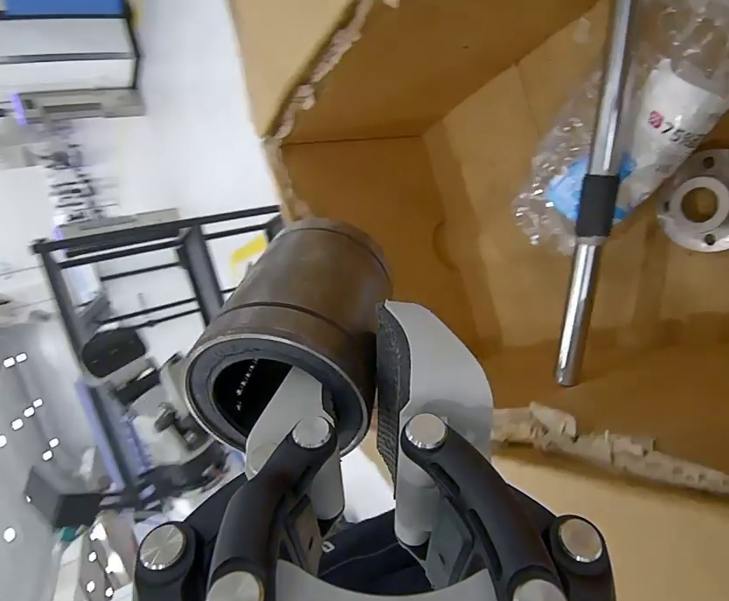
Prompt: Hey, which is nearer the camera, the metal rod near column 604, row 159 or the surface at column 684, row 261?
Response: The metal rod near column 604, row 159

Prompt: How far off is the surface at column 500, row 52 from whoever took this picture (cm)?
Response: 28.0 cm

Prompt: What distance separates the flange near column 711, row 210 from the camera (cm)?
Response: 22.1 cm

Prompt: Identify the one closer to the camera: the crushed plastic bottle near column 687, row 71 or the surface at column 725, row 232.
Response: The crushed plastic bottle near column 687, row 71

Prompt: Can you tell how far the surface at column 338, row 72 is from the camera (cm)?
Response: 25.8 cm

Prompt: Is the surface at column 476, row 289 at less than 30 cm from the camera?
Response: No

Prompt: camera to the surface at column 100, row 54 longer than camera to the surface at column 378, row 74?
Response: Yes

